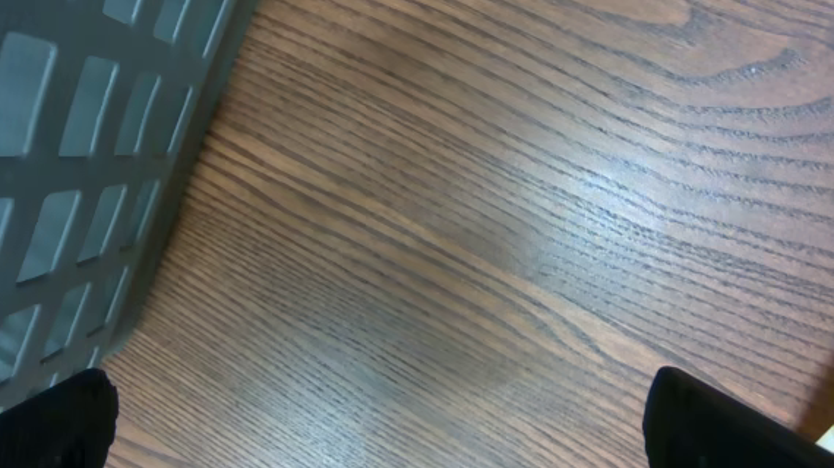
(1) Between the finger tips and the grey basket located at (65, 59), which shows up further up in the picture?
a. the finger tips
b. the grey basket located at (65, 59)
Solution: b
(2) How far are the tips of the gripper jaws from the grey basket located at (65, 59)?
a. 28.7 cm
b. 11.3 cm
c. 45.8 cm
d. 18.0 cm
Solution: b
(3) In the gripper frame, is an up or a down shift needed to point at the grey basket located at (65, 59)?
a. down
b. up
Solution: b
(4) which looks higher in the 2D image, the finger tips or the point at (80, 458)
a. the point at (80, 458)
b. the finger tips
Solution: b
